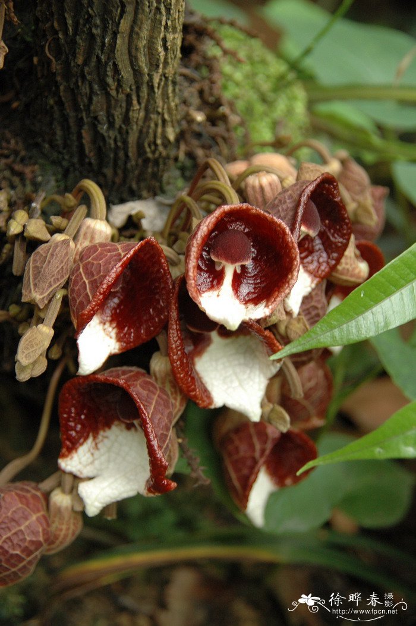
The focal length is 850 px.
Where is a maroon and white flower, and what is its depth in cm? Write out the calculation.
Location: (116, 435)
Edge pixels: (112, 368), (119, 499)
Size in the image = sqrt((119 - 112)^2 + (499 - 368)^2) = 131 px
Real size: about 3.8 cm
Depth = focal length * real size / size in the image = 850 * 3.8 / 131 = 24.7 cm
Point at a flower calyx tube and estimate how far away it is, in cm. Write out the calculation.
Location: (261, 462)
Edge pixels: (235, 500), (288, 429)
Size in the image = sqrt((288 - 235)^2 + (500 - 429)^2) = 89 px
Real size: about 2.9 cm
Depth = focal length * real size / size in the image = 850 * 2.9 / 89 = 27.7 cm
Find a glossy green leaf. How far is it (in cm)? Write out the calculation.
Location: (341, 494)
Edge pixels: (265, 507), (412, 480)
Size in the image = sqrt((412 - 265)^2 + (507 - 480)^2) = 149 px
Real size: about 6.1 cm
Depth = focal length * real size / size in the image = 850 * 6.1 / 149 = 34.8 cm
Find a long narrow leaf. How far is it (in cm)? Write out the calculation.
Location: (366, 308)
Edge pixels: (271, 357), (415, 274)
Size in the image = sqrt((415 - 271)^2 + (357 - 274)^2) = 166 px
Real size: about 4.3 cm
Depth = focal length * real size / size in the image = 850 * 4.3 / 166 = 22.0 cm
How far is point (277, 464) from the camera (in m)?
0.277
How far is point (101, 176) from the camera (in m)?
0.268
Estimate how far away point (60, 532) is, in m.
0.248
